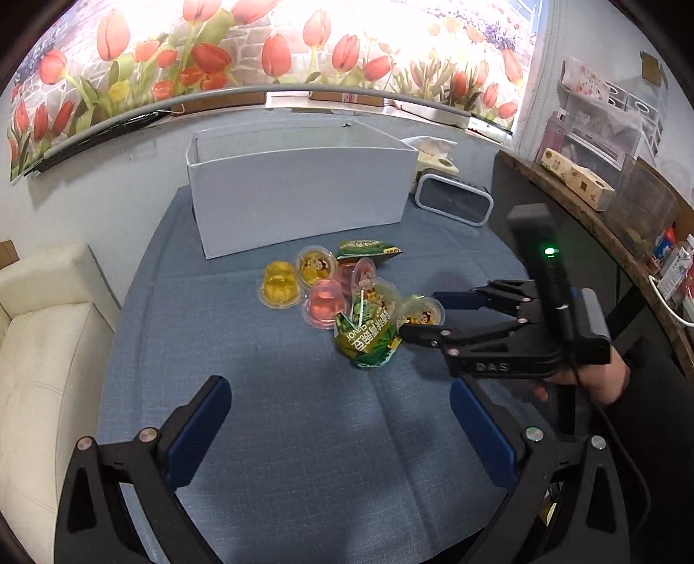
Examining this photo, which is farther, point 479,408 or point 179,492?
point 179,492

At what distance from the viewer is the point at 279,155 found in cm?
23.6

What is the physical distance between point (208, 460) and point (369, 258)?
0.23 metres

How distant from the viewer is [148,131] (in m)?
0.38

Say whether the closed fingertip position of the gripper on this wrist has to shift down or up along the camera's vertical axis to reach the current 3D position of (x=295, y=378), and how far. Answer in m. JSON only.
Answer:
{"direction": "down", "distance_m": 0.028}

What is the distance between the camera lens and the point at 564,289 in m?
0.12

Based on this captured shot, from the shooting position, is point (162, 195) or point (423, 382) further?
point (162, 195)

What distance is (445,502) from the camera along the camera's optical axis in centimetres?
14.4

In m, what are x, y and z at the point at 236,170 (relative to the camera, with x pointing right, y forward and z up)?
(-0.104, 0.227, 0.127)

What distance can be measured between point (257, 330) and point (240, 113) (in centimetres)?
48.1

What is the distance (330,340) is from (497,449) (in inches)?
7.09

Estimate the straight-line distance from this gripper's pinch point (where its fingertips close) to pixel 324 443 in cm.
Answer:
8.1

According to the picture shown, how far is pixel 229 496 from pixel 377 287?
0.21 m

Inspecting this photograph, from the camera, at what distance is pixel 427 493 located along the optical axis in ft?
0.49

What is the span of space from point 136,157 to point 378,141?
1.737 ft

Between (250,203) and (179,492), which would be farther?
(250,203)

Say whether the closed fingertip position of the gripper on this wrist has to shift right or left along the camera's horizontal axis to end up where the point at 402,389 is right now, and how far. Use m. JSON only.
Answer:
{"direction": "right", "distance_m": 0.050}

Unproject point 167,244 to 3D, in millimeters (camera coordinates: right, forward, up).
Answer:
(-234, 296, 74)

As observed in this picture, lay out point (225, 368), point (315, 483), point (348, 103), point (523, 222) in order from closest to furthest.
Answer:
point (523, 222), point (315, 483), point (225, 368), point (348, 103)

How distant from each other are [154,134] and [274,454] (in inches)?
24.88

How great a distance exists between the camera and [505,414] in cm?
7.4

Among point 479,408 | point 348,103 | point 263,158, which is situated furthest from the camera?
point 348,103

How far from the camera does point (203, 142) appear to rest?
1.092 ft

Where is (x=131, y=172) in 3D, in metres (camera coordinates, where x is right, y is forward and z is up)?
(-0.489, 0.422, 0.296)

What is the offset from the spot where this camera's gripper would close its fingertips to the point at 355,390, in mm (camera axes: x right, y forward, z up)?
(11, 73, -37)

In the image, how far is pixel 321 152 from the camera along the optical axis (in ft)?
0.83

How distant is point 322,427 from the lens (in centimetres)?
18.0
